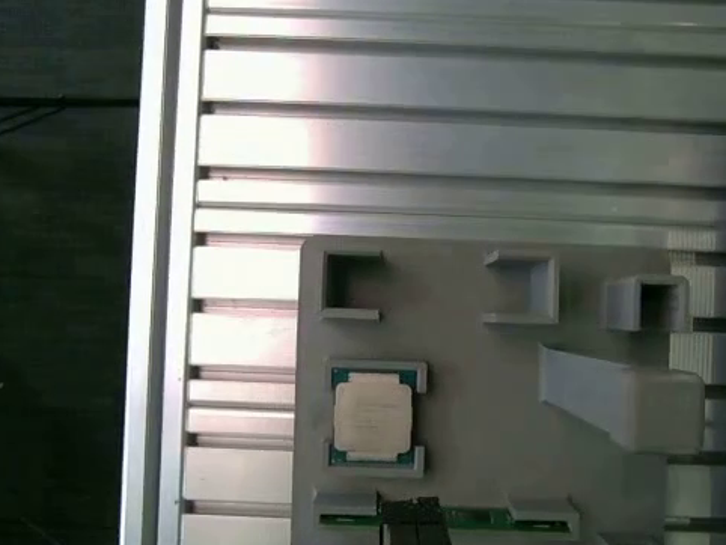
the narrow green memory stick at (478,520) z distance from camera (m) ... 0.326
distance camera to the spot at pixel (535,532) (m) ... 0.313
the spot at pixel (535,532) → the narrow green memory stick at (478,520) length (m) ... 0.031
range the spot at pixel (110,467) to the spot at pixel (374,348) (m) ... 1.054
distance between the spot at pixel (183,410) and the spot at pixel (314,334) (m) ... 0.091
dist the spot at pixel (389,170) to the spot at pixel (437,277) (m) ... 0.071
